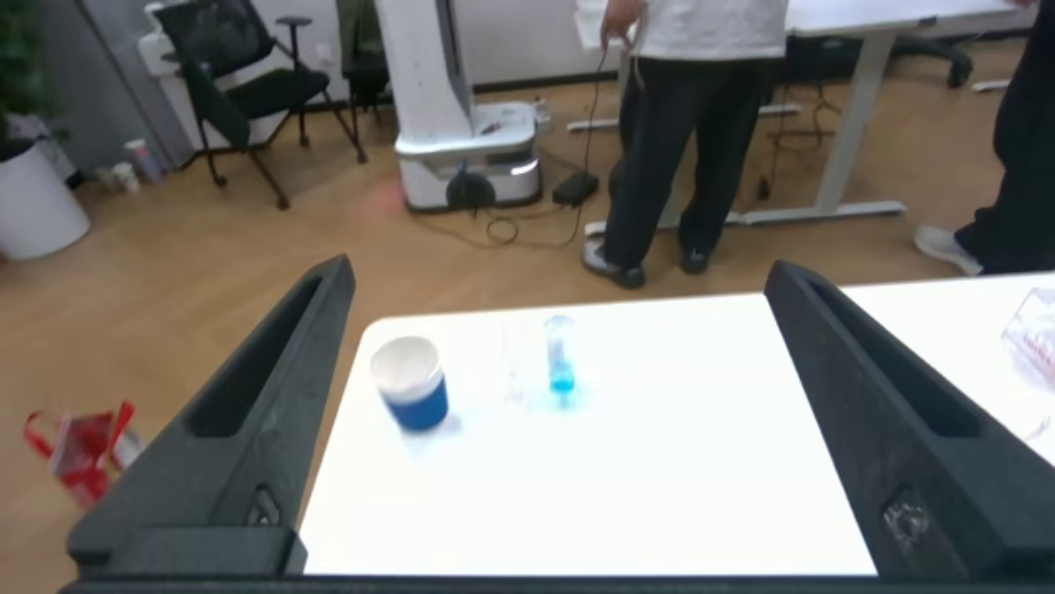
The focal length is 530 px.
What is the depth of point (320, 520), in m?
0.51
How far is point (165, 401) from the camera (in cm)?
162.1
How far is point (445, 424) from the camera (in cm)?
58.3
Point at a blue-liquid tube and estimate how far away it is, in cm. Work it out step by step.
Pixel: (557, 327)
Opposite edges: (559, 317), (561, 394)
Size in pixels = √((561 − 559)² + (394 − 317)²) = 77 px
True size ≈ 8.3 cm
Depth = focal length × true size / size in pixels = 530 × 8.3 / 77 = 57.1 cm
